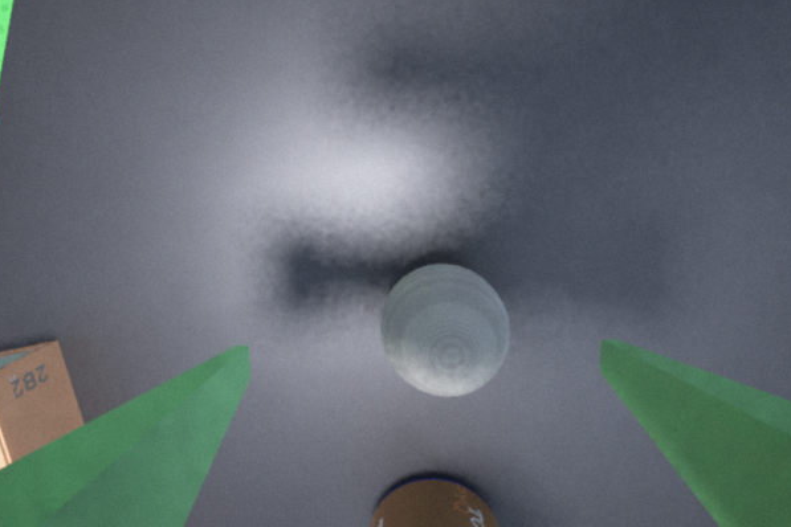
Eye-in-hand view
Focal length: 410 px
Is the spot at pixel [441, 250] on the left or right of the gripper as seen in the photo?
right
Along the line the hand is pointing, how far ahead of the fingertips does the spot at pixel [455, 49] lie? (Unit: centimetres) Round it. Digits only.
5
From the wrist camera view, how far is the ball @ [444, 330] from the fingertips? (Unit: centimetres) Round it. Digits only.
1
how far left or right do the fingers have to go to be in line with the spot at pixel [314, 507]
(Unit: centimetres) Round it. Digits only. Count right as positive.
-4
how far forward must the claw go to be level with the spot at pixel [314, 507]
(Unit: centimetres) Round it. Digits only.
5
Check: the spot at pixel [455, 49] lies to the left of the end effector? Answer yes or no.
no
